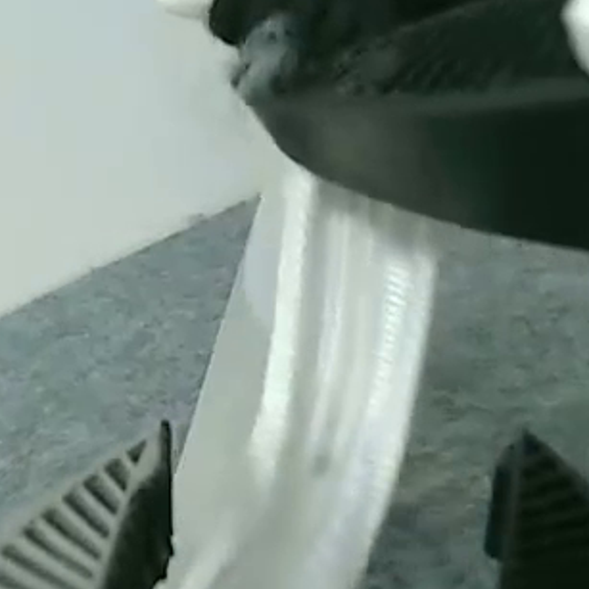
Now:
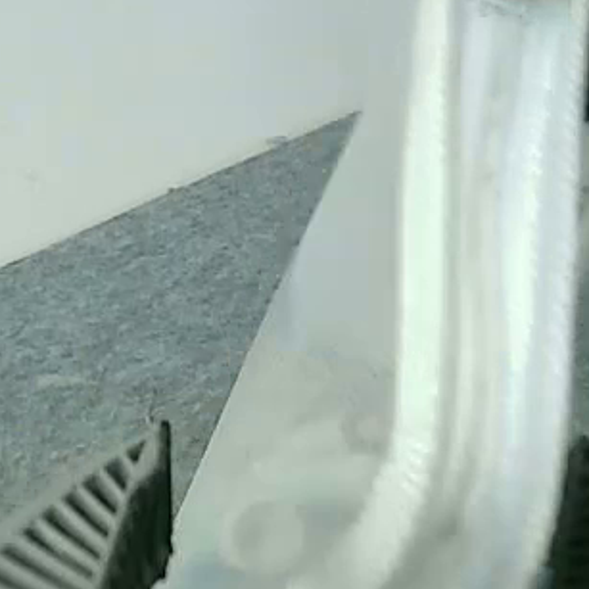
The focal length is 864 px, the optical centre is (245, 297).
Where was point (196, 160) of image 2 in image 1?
[117, 239]
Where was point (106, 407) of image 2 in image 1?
[31, 490]
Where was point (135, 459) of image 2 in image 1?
on the gripper
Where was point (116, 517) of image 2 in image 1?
on the gripper
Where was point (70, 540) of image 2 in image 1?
on the gripper
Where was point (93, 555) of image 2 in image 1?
on the gripper
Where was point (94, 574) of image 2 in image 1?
on the gripper
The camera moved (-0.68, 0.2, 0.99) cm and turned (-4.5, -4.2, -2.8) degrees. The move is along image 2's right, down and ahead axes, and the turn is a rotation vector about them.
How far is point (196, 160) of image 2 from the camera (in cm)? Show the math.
Same point in image 1: (117, 239)
Lens distortion: small
Without the rotation = (117, 239) rotated by (4.5, 4.2, 2.8) degrees = (185, 166)
Shift in x = 185 − 196 = -11 px
Pixels from centre = 185 − 245 = -60 px
Depth = (focal length × move right − pixels from centre × move ahead) / shift = (864 × (-0.68) − (-60) × 0.99) / (-11) = (-587.52 − (-59.4)) / (-11) = -528.12 / (-11) = 48.0 cm
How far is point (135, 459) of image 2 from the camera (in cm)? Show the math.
Same point in image 1: it moves with the camera, so can't triangulate
Estimated depth ≈ 12.0 cm
